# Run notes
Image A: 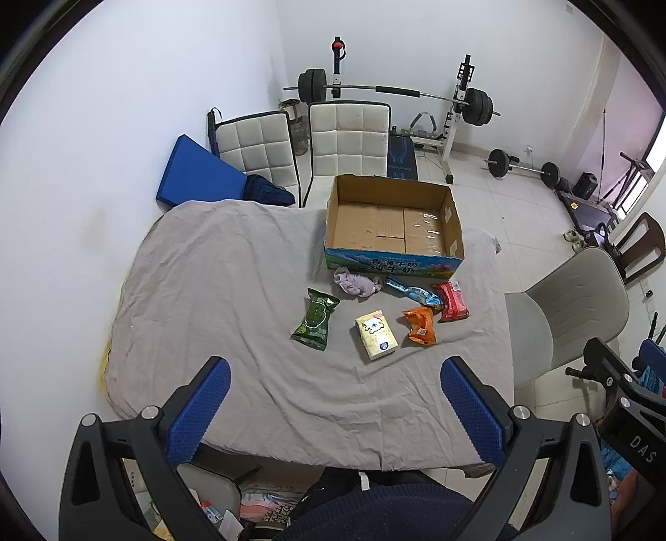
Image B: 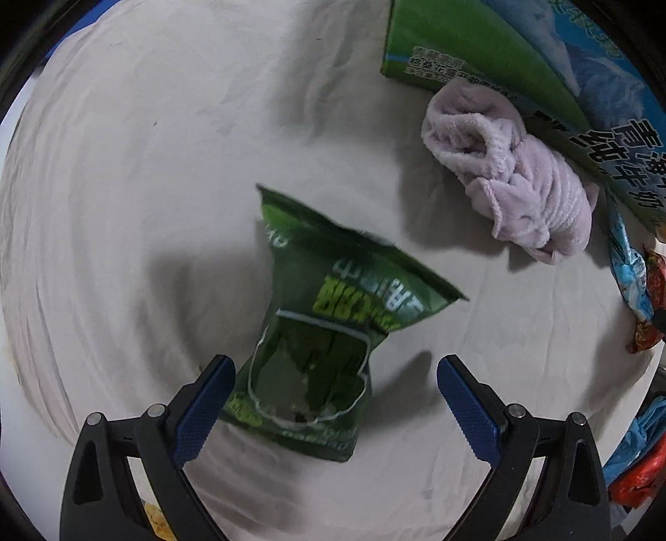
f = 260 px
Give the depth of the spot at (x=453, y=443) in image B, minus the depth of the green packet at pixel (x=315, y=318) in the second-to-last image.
-17.2 in
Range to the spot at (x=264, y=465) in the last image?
4.3 in
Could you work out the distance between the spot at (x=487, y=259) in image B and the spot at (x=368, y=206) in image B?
2.3 in
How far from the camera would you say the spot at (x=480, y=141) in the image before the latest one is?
74.6 in
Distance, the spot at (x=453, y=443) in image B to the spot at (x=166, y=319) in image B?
6.3 in
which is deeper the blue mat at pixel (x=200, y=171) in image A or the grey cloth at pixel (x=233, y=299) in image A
The blue mat
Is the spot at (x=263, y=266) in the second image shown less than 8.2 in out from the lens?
Yep
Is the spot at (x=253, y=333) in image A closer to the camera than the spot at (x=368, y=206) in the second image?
Nope
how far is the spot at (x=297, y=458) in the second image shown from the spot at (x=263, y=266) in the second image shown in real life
3.8 in
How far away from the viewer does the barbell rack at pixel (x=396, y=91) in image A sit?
55.4 in
